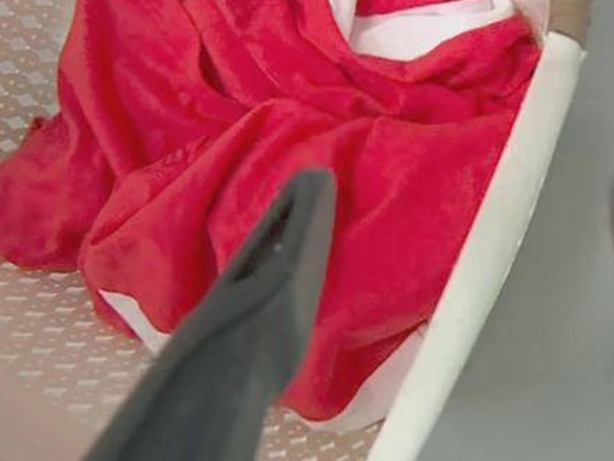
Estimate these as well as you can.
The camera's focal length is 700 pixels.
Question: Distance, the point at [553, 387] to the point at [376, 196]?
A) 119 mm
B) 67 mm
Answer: A

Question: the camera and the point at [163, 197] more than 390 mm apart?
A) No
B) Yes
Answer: A

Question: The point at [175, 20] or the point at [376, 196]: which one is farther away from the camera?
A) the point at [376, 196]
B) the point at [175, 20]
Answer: B

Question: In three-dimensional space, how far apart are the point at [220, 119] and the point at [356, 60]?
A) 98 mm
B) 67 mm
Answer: B

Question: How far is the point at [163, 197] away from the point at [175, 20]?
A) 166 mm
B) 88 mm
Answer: B

